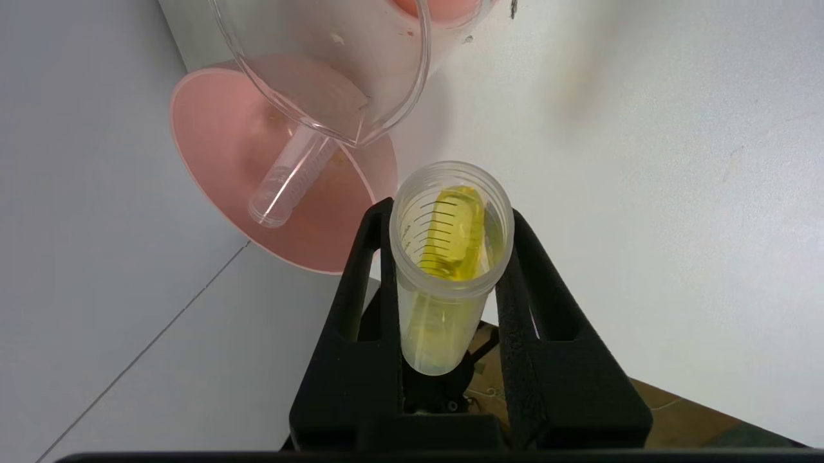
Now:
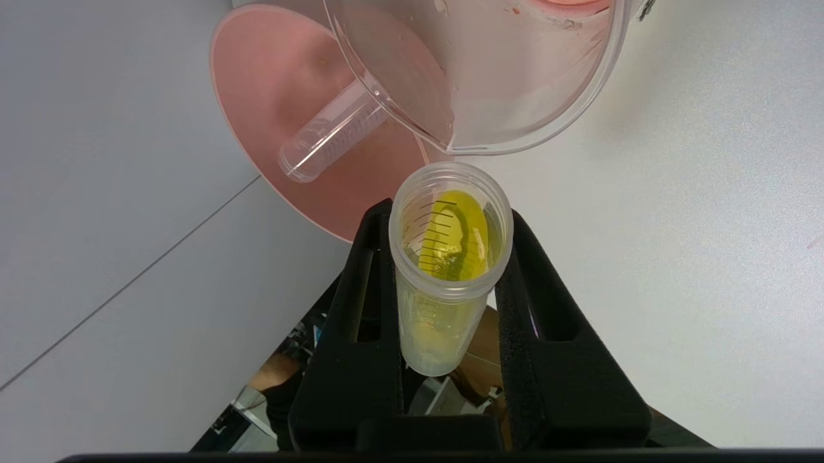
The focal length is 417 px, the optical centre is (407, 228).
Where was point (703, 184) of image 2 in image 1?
[621, 146]
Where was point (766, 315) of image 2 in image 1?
[724, 258]
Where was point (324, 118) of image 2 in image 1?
[282, 166]
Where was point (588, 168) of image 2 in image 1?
[522, 158]
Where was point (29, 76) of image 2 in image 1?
[19, 174]
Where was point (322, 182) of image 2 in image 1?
[293, 225]
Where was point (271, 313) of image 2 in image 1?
[284, 381]
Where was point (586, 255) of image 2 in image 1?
[550, 243]
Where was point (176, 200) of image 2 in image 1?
[168, 274]
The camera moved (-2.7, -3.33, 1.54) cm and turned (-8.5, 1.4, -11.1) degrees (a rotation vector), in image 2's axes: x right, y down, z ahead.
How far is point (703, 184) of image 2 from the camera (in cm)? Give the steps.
Match in image 1: (621, 146)
Lens distortion: small
With the camera's turn undone = (621, 146) rotated by (8.5, -1.4, 11.1) degrees = (633, 125)
Shift in x = 633 - 703 = -70 px
Pixels from centre = 633 - 407 = 226 px
Depth = (focal length · move right - pixels from centre · move ahead) / shift = (417 · (-2.7) - 226 · 1.54) / (-70) = (-1125.9 - 348.04) / (-70) = -1473.94 / (-70) = 21.1 cm
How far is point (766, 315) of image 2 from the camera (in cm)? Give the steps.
Match in image 1: (724, 258)
Lens distortion: small
With the camera's turn undone = (724, 258) rotated by (8.5, -1.4, 11.1) degrees = (700, 254)
Shift in x = 700 - 766 = -66 px
Pixels from centre = 700 - 407 = 293 px
Depth = (focal length · move right - pixels from centre · move ahead) / shift = (417 · (-2.7) - 293 · 1.54) / (-66) = (-1125.9 - 451.22) / (-66) = -1577.12 / (-66) = 23.9 cm
